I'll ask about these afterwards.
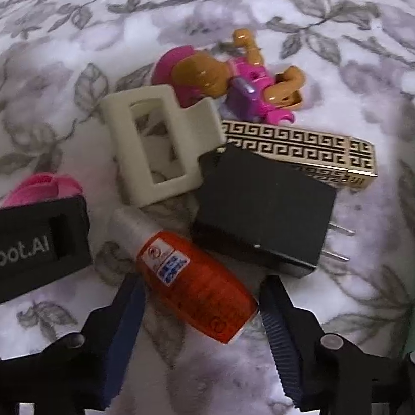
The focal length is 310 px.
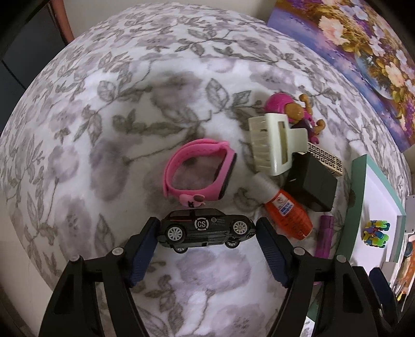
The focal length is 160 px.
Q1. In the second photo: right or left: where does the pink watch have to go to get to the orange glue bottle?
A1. Right

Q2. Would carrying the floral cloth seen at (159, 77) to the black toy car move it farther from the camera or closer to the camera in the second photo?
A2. Closer

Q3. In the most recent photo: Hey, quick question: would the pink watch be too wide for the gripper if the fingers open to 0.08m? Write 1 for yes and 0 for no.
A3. 0

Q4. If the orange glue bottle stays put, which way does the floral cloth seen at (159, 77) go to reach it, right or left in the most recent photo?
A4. Right

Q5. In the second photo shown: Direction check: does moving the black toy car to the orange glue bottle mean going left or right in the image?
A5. Right

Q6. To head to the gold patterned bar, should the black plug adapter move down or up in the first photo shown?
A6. Up

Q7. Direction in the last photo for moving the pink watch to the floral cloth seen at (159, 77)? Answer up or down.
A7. Up

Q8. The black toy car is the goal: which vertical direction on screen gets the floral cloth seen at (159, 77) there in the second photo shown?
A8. Down

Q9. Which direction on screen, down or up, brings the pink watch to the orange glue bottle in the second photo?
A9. Down

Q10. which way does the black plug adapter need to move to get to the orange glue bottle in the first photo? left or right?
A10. Left

